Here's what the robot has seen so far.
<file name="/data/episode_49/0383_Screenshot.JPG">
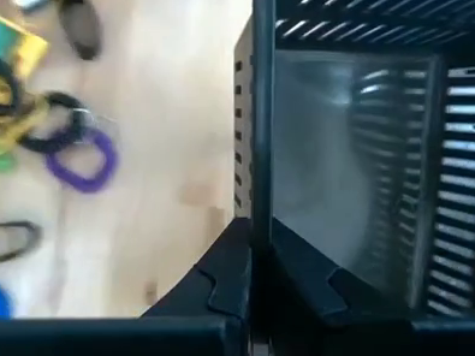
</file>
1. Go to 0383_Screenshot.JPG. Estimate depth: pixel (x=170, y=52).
31.6 centimeters.
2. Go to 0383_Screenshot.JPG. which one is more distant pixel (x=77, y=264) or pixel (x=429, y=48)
Pixel (x=77, y=264).
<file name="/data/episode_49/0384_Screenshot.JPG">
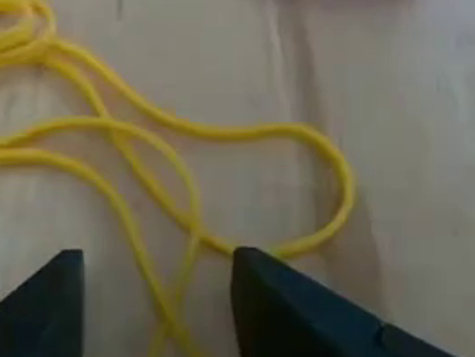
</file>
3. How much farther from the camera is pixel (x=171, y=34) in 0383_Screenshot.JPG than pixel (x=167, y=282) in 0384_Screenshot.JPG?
21.0 centimeters.
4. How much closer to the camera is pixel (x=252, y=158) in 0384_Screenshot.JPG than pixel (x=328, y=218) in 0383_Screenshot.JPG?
7.5 centimeters.
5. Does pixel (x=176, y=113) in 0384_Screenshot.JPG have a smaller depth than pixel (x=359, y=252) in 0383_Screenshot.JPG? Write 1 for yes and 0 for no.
1
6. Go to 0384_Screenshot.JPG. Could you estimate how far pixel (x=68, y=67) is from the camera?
12.3 centimeters.
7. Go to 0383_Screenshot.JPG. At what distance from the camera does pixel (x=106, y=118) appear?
29.5 centimeters.
